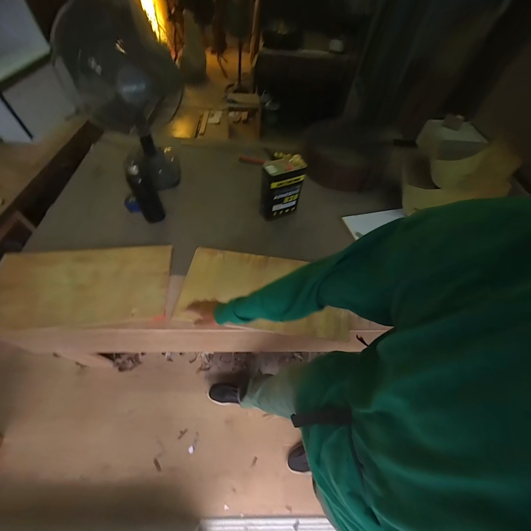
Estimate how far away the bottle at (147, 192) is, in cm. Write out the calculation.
Opposite edges: (130, 162), (159, 222)
Physical span ≈ 25.7 cm
Span in the image = √((159 − 130)² + (222 − 162)²) = 67 px
Focal length ≈ 230 px
Distance from the camera = focal length × physical span / span in the image = 230 × 25.7 / 67 = 88.2 cm
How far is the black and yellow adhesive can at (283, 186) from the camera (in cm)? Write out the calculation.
Opposite edges: (279, 152), (271, 220)
Physical span ≈ 29.2 cm
Span in the image = √((279 − 271)² + (220 − 152)²) = 68 px
Distance from the camera = focal length × physical span / span in the image = 230 × 29.2 / 68 = 98.8 cm
